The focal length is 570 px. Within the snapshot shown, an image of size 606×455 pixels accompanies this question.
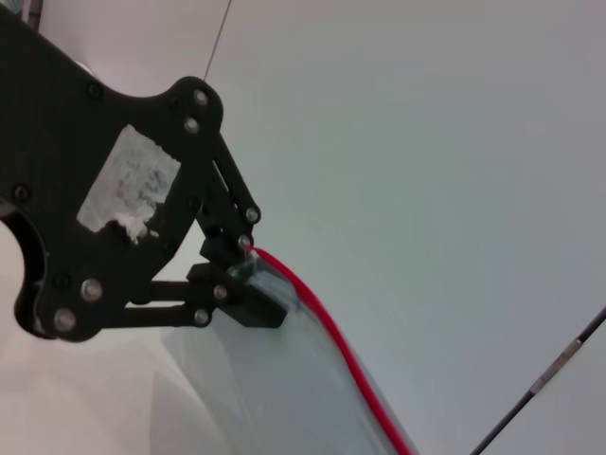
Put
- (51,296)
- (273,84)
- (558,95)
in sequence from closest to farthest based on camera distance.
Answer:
(51,296), (558,95), (273,84)

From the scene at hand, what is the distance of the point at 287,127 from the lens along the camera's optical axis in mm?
416

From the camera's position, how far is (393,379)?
0.376m

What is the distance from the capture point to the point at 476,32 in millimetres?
324

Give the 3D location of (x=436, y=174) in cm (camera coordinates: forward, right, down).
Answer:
(34.3, 7.6, -3.2)

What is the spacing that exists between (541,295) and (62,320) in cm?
26.4

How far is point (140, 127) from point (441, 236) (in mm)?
244

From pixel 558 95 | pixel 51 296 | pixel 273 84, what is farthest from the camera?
pixel 273 84

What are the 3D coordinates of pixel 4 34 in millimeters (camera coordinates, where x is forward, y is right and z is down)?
(114, -60, -38)

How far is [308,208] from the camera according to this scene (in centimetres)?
40.7

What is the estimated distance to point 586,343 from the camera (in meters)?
0.307

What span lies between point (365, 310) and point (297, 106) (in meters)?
0.151

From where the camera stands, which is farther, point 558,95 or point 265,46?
point 265,46

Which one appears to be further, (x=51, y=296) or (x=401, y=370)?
(x=401, y=370)

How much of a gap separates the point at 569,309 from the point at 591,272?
2.3 cm

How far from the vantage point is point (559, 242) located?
30.6cm

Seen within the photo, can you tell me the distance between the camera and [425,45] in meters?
0.343

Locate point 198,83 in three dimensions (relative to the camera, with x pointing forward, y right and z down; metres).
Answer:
(0.141, -0.027, -0.036)

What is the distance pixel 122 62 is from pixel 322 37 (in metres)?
0.288

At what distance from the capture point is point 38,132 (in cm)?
11.8

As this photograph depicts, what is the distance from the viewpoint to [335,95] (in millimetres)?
386

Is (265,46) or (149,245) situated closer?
(149,245)

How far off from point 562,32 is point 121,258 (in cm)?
26.4
